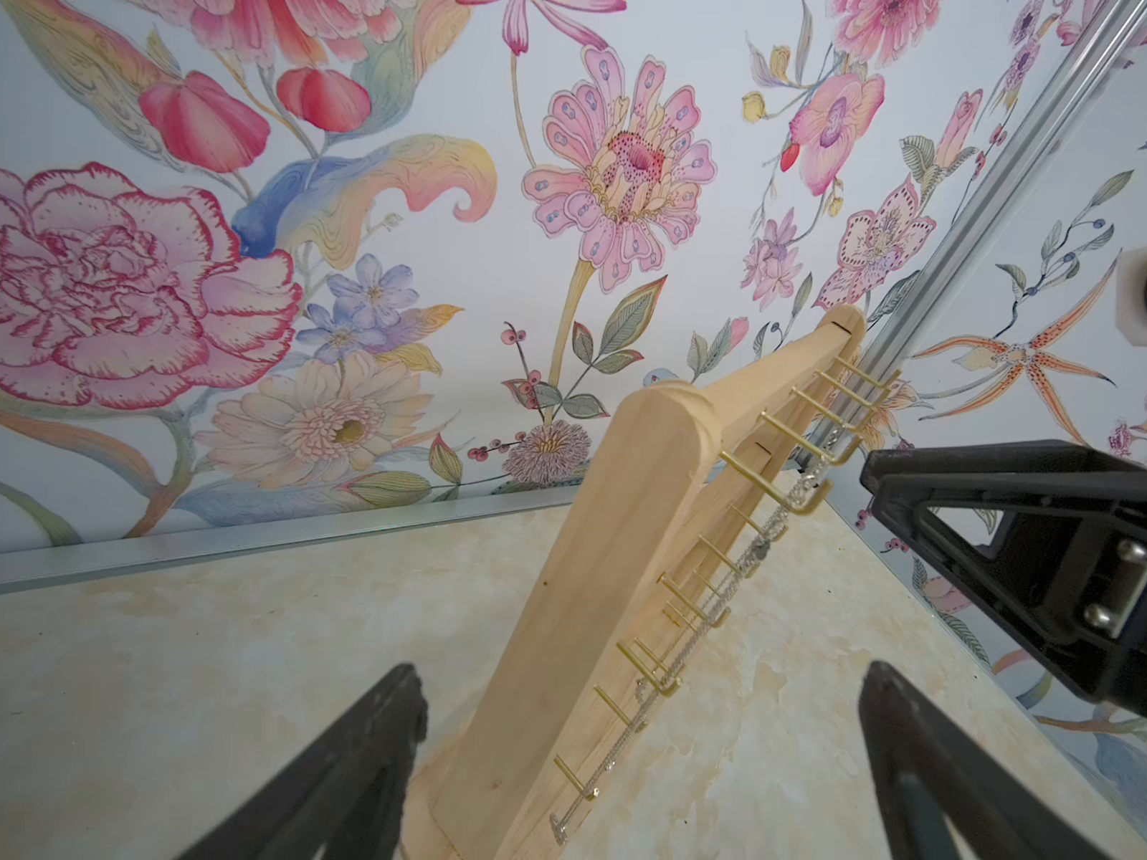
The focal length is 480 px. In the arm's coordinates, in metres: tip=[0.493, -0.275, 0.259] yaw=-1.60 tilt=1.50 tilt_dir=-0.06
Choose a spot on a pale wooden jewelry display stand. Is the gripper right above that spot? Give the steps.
Pale wooden jewelry display stand: pixel (634, 593)
Spot straight below the gripper: below the picture
Offset right in the picture ≈ 0.000 m
Offset up in the picture ≈ 0.028 m
Picture right, in the arm's axes = (cos(yaw), sin(yaw)) = (cos(-1.60), sin(-1.60)) = (-0.029, -1.000)
Picture up, in the arm's axes = (-sin(yaw), cos(yaw)) = (1.000, -0.029)
Move = offset right × picture right + offset up × picture up = 0.000 × (-0.029, -1.000) + 0.028 × (1.000, -0.029) = (0.028, -0.001) m
Goal = tip + move = (0.493, -0.275) + (0.028, -0.001) = (0.521, -0.276) m
Distance to move = √(0.028² + (-0.001)²) = 0.028 m
Lined up (within 0.02 m)? 0.028 ≥ 0.02, so no
